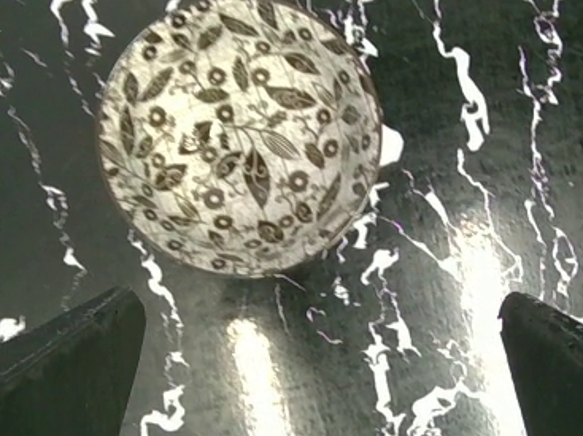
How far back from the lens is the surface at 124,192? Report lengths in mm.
Close to 261 mm.

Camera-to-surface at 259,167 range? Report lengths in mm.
The depth is 304 mm.

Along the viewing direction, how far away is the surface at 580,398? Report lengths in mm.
Looks like 105 mm.

